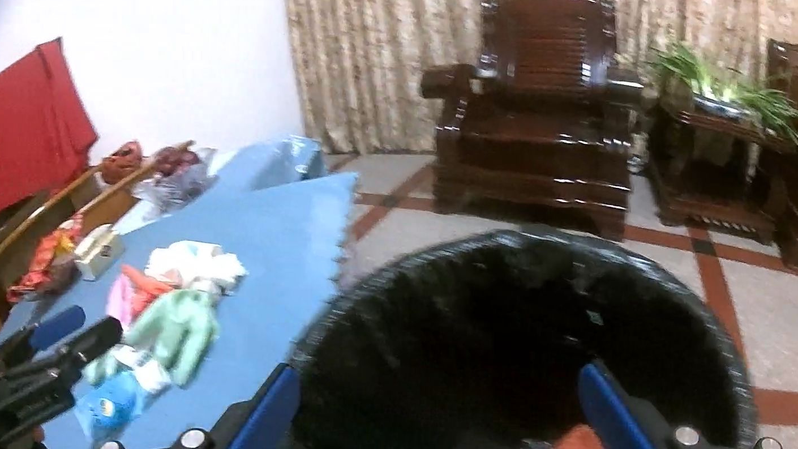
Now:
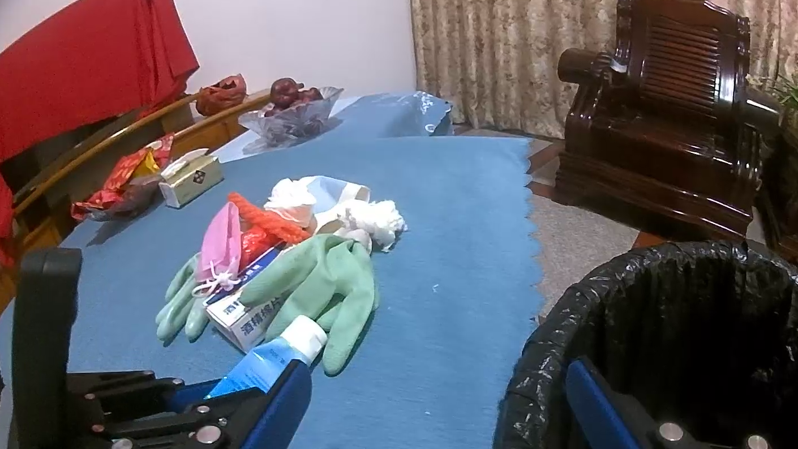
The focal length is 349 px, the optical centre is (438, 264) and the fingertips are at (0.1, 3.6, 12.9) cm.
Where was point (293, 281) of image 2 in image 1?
[158, 326]
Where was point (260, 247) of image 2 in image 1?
[144, 304]
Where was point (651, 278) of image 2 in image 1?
[411, 280]
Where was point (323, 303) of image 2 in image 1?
[177, 338]
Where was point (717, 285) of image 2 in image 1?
[493, 269]
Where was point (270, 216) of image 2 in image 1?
[149, 280]
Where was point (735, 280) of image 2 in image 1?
[507, 263]
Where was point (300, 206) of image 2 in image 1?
[169, 269]
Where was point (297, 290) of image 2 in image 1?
[162, 332]
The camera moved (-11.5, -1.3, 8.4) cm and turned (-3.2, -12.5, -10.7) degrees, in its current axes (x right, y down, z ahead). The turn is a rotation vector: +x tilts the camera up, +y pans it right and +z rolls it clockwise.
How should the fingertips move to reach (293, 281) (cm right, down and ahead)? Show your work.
Match in image 1: (158, 326)
Lens distortion: too large to triangulate
Depth ≈ 23.2 cm
Right of the camera ≈ -10.3 cm
Down from the camera ≈ 1.2 cm
From the fingertips = (right, down, depth) − fingertips = (-10.3, 1.2, 23.2) − (0.1, 3.6, 12.9) = (-10.4, -2.4, 10.3) cm
Is that point where the fingertips would close? no
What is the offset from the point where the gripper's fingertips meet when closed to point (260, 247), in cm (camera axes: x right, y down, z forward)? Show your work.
Match in image 1: (144, 304)
Lens distortion: too large to triangulate
Depth ≈ 27.9 cm
Right of the camera ≈ -15.7 cm
Down from the camera ≈ -1.6 cm
From the fingertips = (right, down, depth) − fingertips = (-15.7, -1.6, 27.9) − (0.1, 3.6, 12.9) = (-15.8, -5.2, 15.0) cm
Is that point where the fingertips would close? no
